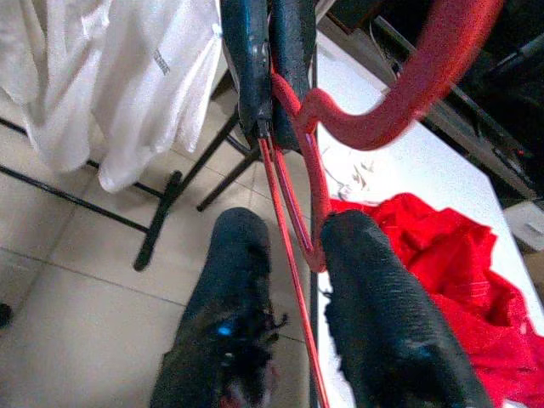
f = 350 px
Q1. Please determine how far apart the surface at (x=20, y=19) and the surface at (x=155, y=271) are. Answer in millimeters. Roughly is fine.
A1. 642

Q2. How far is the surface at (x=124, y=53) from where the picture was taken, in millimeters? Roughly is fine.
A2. 620

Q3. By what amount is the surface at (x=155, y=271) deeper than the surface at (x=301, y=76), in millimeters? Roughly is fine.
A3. 848

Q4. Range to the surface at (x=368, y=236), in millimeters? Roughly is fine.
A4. 76

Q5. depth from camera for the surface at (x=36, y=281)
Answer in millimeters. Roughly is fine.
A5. 822

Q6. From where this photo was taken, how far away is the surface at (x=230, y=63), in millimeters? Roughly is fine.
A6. 119

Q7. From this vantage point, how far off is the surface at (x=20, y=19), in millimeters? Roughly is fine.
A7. 557

